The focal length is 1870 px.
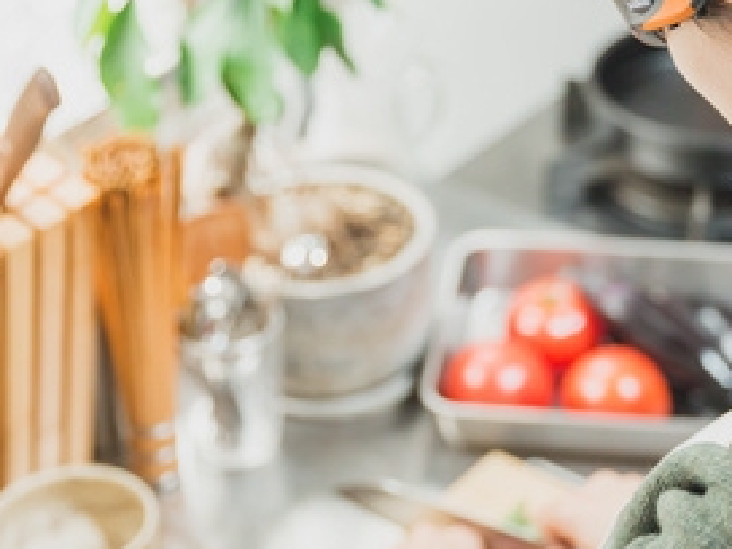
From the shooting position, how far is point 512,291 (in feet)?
4.91

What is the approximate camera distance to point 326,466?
1344mm

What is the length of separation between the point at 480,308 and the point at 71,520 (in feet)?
1.34

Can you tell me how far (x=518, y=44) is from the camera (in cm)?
198

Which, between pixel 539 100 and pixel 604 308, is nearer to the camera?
pixel 604 308

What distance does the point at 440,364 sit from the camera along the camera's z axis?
1392 millimetres

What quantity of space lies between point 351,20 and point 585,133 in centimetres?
29

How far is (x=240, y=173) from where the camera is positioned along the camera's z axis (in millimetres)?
1367

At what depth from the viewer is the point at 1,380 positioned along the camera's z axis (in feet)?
3.91

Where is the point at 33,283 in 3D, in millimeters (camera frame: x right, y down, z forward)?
(-205, 6, 1176)

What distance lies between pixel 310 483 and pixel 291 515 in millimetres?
36

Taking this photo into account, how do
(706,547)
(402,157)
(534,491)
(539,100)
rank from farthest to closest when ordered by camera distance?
1. (539,100)
2. (402,157)
3. (534,491)
4. (706,547)

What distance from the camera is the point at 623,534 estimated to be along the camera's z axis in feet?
2.56

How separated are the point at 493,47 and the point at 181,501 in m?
0.78

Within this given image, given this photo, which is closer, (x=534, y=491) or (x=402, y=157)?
(x=534, y=491)

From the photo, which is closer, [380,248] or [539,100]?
[380,248]

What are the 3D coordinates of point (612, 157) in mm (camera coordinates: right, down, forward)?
(227, -108, 1720)

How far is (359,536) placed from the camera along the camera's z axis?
128cm

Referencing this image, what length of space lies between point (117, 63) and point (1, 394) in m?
0.22

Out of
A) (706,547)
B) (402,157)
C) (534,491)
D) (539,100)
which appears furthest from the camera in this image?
(539,100)

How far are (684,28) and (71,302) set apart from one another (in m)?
0.55

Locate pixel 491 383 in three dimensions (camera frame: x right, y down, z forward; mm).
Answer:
(91, 79, 1355)

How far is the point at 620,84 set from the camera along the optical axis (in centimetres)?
178
